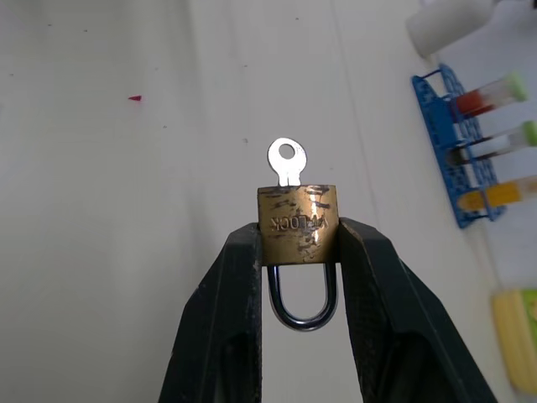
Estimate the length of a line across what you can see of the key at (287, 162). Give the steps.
Actual span ≈ 1.2 cm
Edges: (268, 162), (306, 162)
Apparent span = 306 - 268 = 38 px
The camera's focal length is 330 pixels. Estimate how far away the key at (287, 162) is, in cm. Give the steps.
Distance from the camera = focal length * actual span / apparent span = 330 * 1.2 / 38 = 10.4 cm
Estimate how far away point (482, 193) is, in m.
0.542
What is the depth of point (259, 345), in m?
0.070
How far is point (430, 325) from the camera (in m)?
0.061
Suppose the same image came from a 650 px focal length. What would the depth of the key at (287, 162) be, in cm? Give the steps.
Distance from the camera = focal length * actual span / apparent span = 650 * 1.2 / 38 = 20.5 cm
